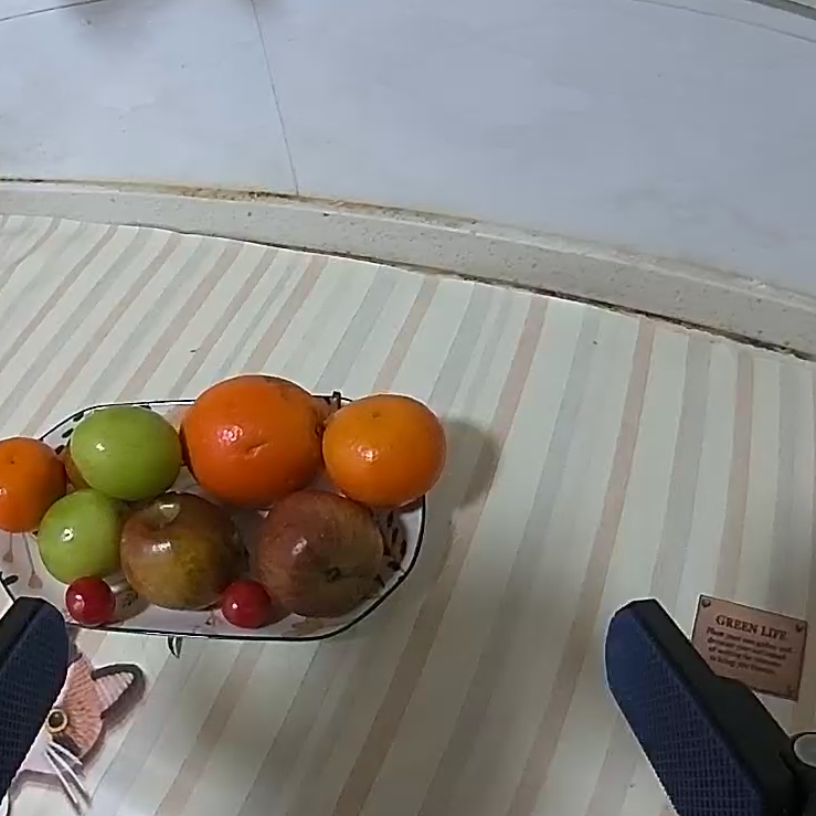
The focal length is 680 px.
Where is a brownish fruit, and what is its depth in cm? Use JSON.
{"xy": [317, 558], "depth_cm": 32.6}
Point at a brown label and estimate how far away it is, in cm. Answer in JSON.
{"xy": [753, 647], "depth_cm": 31.6}
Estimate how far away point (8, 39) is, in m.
0.489
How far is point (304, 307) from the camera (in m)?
0.523
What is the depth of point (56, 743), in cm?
34.3
